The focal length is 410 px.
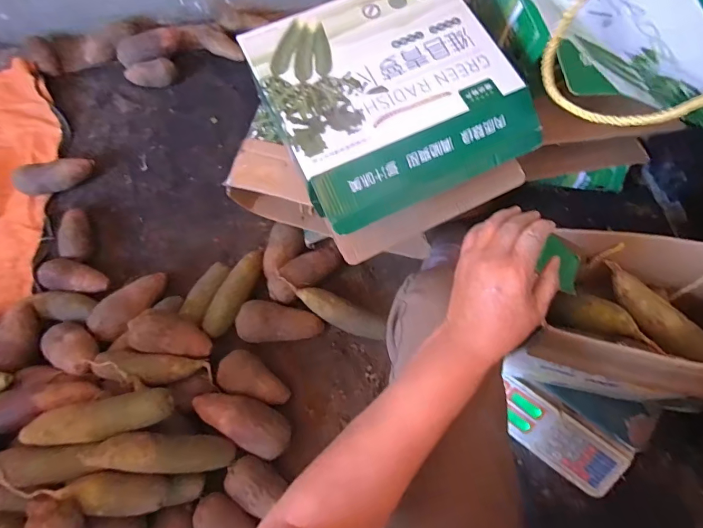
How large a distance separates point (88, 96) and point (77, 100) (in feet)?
0.083

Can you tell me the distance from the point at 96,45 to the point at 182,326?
818 millimetres

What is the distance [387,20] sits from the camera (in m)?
0.606

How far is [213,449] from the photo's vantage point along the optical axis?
0.703 m

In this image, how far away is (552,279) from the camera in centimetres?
35.1

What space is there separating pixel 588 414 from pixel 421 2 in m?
0.719

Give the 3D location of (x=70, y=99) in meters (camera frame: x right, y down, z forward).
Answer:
(-0.699, -0.416, 1.068)

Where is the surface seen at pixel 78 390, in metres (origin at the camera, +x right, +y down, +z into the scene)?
(-0.457, 0.212, 0.740)

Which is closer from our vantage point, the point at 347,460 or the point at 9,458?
the point at 347,460

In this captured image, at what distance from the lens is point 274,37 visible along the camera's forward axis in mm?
602

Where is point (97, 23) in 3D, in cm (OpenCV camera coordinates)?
(-66.7, -64.1, 111.5)

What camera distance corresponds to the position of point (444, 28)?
59.5 centimetres

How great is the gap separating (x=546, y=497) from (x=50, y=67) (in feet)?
4.796

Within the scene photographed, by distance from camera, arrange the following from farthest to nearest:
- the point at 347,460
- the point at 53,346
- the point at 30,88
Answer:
the point at 30,88 → the point at 53,346 → the point at 347,460

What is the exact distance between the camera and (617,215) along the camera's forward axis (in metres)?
0.898

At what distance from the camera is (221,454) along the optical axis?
2.312ft

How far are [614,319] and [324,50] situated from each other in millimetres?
570

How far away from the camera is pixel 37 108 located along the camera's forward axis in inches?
41.91

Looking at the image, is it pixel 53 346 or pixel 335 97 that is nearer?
pixel 335 97

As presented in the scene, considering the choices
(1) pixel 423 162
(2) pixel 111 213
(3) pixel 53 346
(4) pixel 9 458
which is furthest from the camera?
(2) pixel 111 213

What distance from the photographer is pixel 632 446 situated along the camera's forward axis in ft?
2.155

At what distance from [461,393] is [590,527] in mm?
566

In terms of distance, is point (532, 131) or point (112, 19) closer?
point (532, 131)
